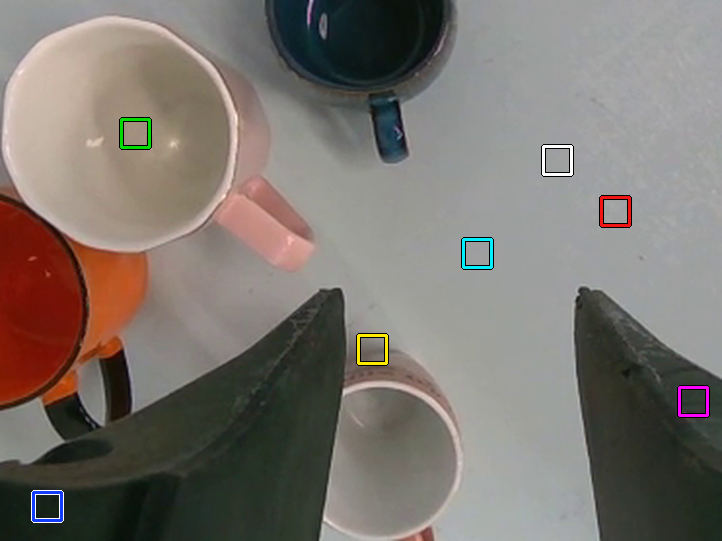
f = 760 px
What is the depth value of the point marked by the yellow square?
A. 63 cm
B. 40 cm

B

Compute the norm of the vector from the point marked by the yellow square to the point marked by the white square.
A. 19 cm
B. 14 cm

B

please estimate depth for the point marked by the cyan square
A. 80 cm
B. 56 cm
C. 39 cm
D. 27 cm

C

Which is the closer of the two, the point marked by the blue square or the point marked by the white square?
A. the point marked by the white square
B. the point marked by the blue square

B

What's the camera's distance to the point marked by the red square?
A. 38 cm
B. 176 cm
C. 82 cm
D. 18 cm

A

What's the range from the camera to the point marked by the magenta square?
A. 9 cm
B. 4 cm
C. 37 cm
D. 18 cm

A

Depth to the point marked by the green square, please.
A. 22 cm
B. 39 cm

B

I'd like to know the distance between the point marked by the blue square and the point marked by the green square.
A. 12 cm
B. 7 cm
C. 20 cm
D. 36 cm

D

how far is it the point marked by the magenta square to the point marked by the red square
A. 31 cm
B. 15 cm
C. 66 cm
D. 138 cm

A

